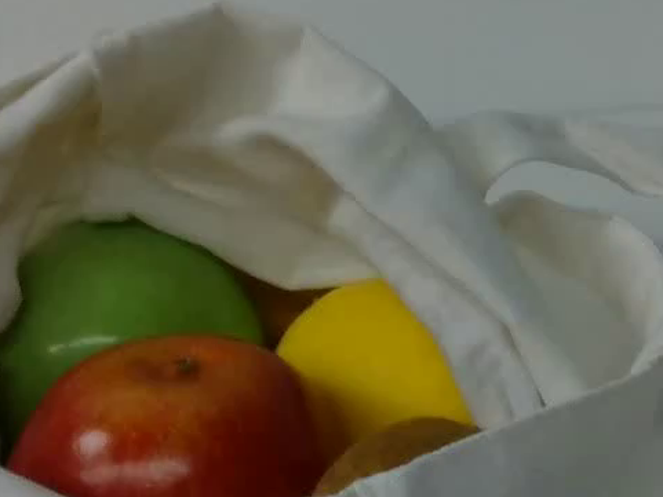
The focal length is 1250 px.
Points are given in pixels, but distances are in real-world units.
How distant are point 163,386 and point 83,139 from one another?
0.102 m

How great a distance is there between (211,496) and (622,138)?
0.630 ft

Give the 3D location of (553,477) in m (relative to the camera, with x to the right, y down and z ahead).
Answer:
(0.047, 0.049, 0.261)

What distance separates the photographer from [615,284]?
0.361 meters

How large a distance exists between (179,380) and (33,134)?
0.307 ft

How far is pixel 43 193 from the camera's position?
372 mm

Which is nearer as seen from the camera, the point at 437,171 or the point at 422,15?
the point at 437,171

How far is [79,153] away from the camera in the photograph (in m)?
0.373

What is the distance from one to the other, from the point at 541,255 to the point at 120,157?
12.6 centimetres

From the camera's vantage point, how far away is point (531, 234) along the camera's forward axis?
374 mm

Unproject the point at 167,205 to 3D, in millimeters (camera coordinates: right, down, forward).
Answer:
(-48, -12, 383)

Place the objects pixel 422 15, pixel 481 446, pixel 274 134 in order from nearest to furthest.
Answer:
pixel 481 446 → pixel 274 134 → pixel 422 15

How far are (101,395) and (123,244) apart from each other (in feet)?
0.279

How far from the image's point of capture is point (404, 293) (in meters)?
0.345

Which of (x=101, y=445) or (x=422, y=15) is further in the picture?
(x=422, y=15)

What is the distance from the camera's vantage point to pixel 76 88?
0.355 meters

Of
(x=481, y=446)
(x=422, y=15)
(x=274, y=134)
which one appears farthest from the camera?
(x=422, y=15)

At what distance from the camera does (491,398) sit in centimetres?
32.9

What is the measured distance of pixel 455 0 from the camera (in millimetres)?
540

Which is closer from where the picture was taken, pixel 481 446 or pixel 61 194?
pixel 481 446

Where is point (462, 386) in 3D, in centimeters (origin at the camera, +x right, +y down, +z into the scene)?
(3.5, 3.7, 33.2)

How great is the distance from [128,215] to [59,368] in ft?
0.181

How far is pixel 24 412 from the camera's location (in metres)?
0.355
